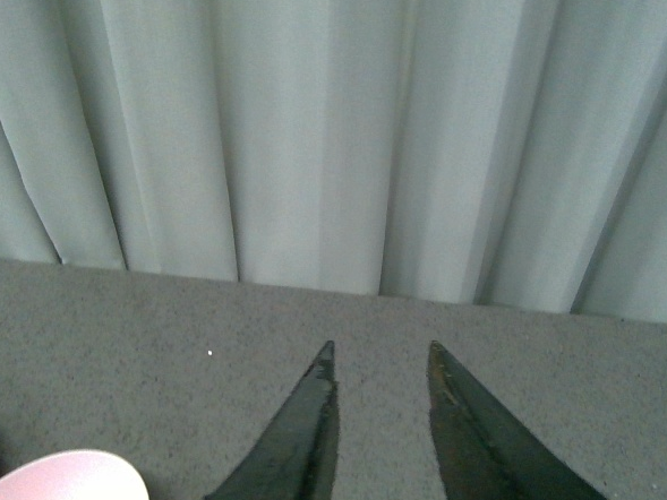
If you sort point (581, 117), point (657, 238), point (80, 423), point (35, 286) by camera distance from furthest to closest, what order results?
point (35, 286)
point (657, 238)
point (581, 117)
point (80, 423)

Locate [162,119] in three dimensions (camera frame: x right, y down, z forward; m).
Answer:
(-0.164, -0.126, 0.432)

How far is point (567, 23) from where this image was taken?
40.7 centimetres

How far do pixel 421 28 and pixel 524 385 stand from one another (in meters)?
0.349

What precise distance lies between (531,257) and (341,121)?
280 mm

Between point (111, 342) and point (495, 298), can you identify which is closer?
point (111, 342)

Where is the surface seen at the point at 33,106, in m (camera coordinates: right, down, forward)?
(-0.287, -0.137, 0.429)

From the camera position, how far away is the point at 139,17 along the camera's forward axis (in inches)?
14.95

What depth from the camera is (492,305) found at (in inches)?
20.90

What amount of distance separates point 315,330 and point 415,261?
15.0 centimetres

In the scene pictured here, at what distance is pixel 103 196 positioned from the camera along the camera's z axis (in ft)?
1.684

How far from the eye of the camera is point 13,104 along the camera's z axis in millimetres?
425

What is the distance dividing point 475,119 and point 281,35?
19.2 centimetres

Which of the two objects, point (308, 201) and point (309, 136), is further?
point (308, 201)

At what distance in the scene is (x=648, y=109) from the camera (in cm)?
40.8

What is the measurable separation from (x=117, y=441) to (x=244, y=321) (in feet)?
0.548

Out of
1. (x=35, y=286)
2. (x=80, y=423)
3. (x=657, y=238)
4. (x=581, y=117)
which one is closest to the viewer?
(x=80, y=423)

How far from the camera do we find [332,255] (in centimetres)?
51.5

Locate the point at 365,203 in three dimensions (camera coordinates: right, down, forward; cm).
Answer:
(3.4, -5.0, 48.0)

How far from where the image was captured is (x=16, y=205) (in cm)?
51.7

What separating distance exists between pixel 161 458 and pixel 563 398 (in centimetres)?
35.6

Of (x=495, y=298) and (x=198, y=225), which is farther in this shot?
(x=495, y=298)

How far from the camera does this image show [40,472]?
294mm
